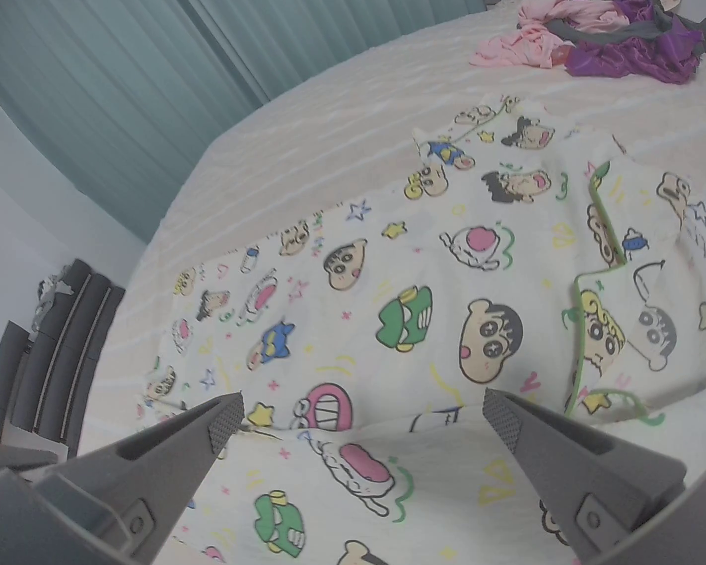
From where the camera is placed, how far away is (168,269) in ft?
1.44

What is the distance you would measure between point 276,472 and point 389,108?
488 mm

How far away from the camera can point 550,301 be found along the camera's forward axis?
0.13m

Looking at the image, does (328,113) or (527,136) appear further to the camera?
(328,113)

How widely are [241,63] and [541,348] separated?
1.65 meters

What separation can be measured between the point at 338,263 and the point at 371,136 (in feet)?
0.76

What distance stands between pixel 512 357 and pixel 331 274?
15.7cm

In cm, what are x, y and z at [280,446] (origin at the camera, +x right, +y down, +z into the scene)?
(-4.8, 11.0, 15.3)

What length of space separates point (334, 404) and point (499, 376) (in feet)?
0.34

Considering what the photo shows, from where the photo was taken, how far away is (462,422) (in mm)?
116

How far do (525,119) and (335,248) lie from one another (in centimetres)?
23.7

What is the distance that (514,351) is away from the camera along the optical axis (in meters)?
0.13

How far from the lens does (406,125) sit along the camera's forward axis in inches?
12.62

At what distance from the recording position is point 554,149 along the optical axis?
16.4 cm

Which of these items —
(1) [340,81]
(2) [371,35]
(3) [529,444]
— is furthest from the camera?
(2) [371,35]

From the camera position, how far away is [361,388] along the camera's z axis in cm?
16.5

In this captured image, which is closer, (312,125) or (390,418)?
(390,418)

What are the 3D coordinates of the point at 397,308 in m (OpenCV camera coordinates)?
(0.032, 0.019, 0.185)

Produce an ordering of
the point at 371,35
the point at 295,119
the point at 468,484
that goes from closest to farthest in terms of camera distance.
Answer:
the point at 468,484 → the point at 295,119 → the point at 371,35

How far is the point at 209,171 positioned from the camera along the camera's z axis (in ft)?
2.33

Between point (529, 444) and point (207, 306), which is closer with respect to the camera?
point (529, 444)

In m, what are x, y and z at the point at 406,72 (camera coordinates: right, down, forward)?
(0.117, -0.460, 0.457)

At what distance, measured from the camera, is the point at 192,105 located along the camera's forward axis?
3.840 feet
